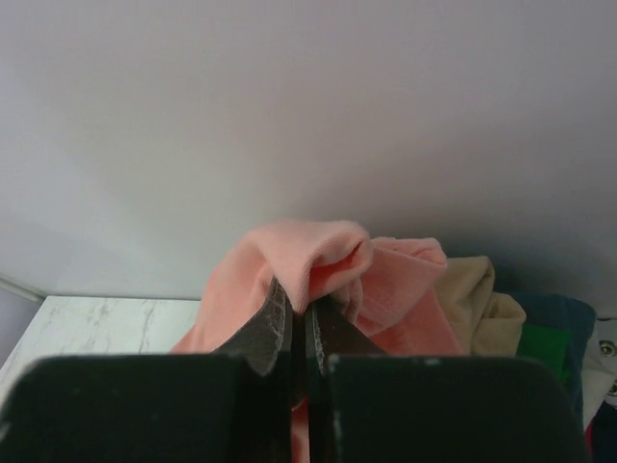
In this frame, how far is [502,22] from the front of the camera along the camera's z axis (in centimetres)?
14.4

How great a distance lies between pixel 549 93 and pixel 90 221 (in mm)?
460

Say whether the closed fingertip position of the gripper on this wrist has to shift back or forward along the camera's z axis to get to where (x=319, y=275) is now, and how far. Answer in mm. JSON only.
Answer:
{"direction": "back", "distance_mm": 37}

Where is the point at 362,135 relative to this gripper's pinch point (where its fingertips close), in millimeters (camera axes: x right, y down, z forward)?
(34, -75, 64)

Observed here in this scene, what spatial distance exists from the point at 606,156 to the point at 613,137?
1.2cm

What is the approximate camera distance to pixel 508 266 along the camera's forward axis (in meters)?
0.286

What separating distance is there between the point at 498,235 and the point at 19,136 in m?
0.390

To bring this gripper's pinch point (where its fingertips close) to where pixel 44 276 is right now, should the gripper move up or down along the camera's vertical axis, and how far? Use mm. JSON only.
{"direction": "down", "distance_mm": 71}

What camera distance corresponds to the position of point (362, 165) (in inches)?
9.22

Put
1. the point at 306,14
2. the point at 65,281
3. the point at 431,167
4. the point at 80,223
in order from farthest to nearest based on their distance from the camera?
the point at 65,281 → the point at 80,223 → the point at 431,167 → the point at 306,14

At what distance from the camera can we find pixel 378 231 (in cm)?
29.2

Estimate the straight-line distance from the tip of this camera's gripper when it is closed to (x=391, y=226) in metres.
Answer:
0.150

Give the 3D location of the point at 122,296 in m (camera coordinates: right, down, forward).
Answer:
(-0.358, 0.125, 0.729)

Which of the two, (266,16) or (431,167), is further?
(431,167)

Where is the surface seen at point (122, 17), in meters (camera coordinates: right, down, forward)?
(-0.093, -0.109, 0.189)

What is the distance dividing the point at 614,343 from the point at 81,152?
1.506ft

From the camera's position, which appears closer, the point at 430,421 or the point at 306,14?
the point at 430,421

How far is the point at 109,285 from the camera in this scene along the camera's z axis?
685 millimetres

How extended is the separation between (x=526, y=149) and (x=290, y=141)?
0.427 feet

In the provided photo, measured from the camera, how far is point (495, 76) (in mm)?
163

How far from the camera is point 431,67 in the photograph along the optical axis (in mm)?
168

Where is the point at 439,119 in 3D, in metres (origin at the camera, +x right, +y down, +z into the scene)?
(0.067, -0.057, 0.190)

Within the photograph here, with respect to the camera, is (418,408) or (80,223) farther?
(80,223)

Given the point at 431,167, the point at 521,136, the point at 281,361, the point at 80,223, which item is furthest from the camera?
the point at 80,223

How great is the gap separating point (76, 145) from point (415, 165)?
0.875ft

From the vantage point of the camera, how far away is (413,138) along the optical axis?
20.5 cm

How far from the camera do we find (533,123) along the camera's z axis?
0.178 m
